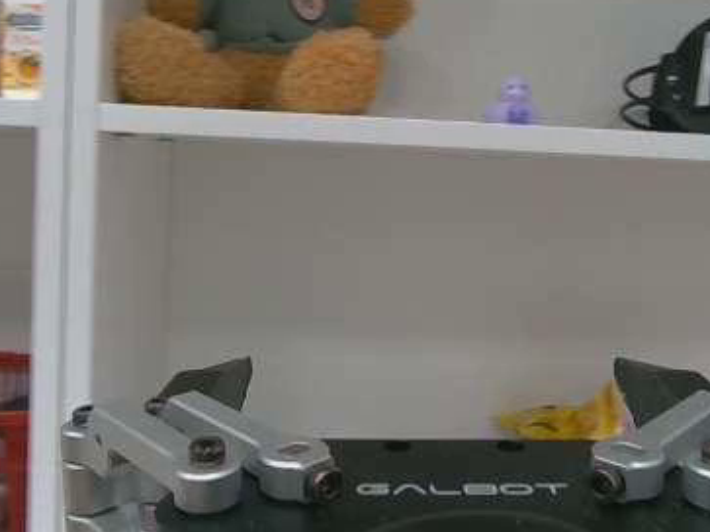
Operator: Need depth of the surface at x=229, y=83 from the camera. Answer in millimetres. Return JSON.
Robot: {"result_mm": 588}
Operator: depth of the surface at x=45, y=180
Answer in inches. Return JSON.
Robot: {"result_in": 20.0}
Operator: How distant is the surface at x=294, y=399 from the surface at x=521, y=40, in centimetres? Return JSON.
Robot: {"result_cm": 42.4}
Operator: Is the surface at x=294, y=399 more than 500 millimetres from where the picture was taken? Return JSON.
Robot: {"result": true}
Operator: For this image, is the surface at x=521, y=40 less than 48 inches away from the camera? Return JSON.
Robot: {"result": true}
